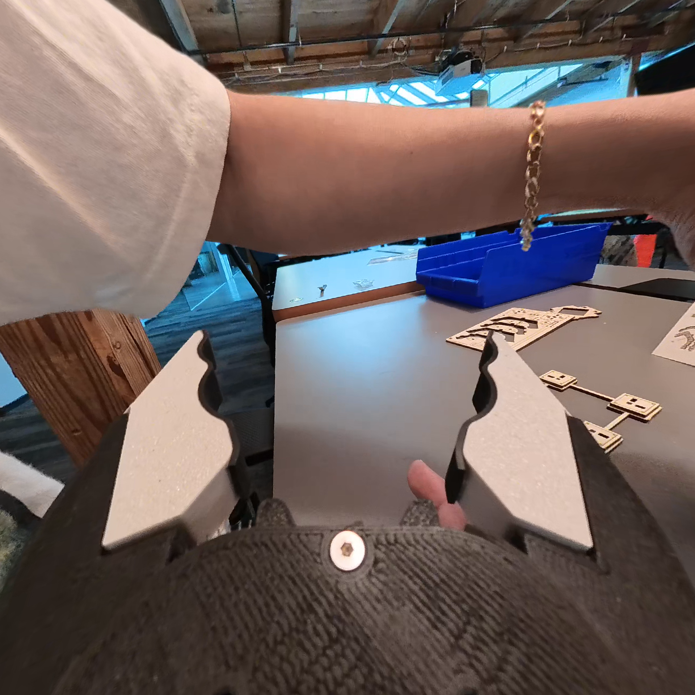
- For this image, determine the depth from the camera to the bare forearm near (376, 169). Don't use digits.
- fifteen centimetres
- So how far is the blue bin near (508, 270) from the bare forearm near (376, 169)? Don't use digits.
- forty-four centimetres
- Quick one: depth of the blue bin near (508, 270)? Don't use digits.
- fifty centimetres
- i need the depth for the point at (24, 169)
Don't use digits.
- twelve centimetres
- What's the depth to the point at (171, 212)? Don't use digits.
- fifteen centimetres
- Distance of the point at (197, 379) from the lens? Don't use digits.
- nine centimetres
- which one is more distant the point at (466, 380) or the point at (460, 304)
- the point at (460, 304)
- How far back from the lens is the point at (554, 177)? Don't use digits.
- thirteen centimetres
